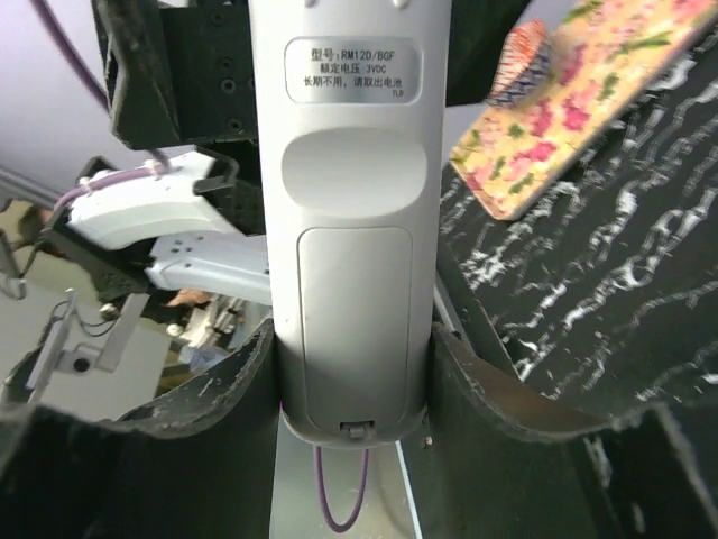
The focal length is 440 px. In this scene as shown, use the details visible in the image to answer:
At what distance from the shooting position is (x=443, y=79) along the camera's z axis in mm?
99

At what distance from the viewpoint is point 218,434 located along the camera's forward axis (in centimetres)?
7.0

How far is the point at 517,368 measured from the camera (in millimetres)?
421

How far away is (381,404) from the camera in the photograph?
0.398 feet

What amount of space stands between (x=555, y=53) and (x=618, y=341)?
41.3cm

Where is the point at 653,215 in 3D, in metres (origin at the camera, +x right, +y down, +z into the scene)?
(0.250, -0.051, 0.374)

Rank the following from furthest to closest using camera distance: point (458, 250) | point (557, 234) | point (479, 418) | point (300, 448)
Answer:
point (300, 448) > point (458, 250) > point (557, 234) > point (479, 418)

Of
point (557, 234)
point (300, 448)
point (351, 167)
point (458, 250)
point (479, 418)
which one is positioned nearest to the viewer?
point (479, 418)

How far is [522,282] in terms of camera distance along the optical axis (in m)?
0.462

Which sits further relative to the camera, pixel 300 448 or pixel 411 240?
pixel 300 448

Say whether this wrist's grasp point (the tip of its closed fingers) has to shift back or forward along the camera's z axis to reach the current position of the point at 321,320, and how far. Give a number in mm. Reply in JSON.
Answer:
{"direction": "back", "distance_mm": 38}

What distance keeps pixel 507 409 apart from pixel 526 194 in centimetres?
47.8

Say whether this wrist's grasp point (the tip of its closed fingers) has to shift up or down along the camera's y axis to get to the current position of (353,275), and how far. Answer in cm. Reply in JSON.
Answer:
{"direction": "up", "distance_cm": 1.9}

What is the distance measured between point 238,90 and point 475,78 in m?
0.086

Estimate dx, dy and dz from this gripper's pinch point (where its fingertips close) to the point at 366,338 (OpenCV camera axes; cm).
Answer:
(0.3, -0.3, -3.6)

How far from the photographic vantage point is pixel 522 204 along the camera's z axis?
0.504 meters

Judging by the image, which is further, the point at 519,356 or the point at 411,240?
the point at 519,356

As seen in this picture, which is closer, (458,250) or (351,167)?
(351,167)

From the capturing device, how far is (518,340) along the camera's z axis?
17.10 inches

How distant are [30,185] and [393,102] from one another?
0.996 m

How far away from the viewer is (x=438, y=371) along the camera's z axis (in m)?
0.115

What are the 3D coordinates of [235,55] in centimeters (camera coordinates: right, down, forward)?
(-4.8, -8.2, 16.4)

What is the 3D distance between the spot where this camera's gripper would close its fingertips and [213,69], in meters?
0.110

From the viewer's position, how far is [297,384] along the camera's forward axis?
0.119 m

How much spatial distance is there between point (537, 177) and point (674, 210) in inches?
6.50

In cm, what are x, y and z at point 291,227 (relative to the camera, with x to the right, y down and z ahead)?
(-1.7, -1.1, 10.5)

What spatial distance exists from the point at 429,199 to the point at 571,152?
44.3cm
